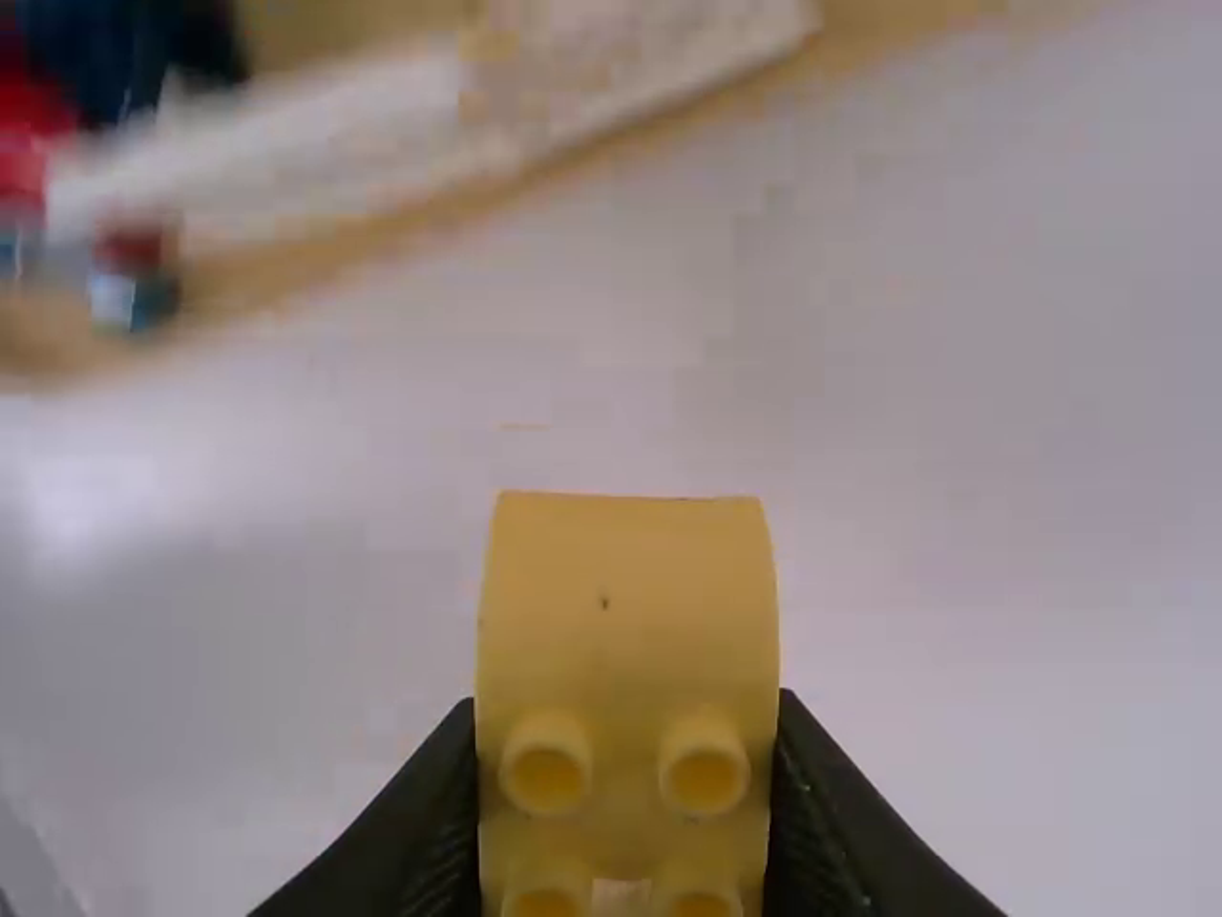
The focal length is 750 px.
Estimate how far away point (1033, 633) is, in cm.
19.6
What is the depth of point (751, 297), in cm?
18.4
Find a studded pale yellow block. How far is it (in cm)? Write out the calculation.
Location: (631, 677)
Opposite edges: (627, 499), (627, 879)
Size in the image = 879 - 499 = 380 px
Actual size ~ 4.4 cm
Distance = focal length * actual size / size in the image = 750 * 4.4 / 380 = 8.7 cm
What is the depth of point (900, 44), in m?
0.163
